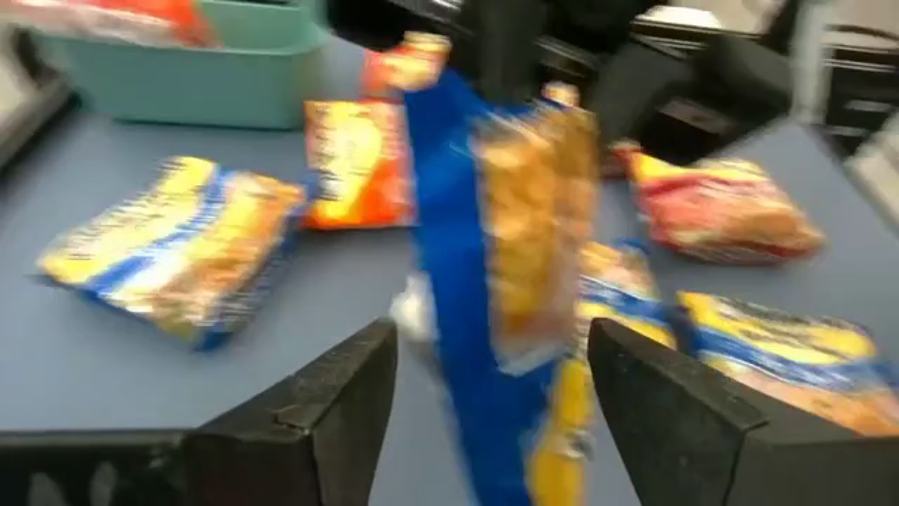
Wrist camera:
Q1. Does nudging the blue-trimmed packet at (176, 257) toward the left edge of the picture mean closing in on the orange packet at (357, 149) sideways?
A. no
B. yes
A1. A

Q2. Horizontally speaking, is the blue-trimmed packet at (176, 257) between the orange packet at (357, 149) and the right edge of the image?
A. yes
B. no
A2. B

